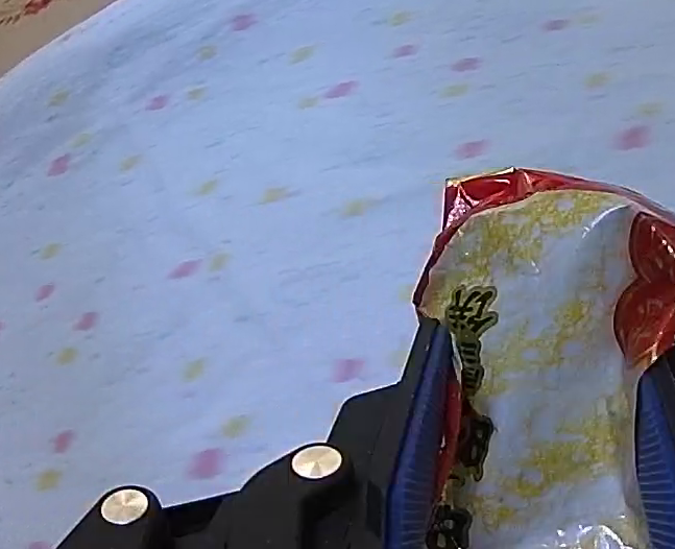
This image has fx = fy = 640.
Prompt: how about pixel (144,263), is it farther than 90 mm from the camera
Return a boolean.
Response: true

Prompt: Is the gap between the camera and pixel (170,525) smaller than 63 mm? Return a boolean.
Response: false

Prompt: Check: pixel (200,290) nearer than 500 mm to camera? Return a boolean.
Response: true

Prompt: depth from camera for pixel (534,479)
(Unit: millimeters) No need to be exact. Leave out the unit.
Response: 94

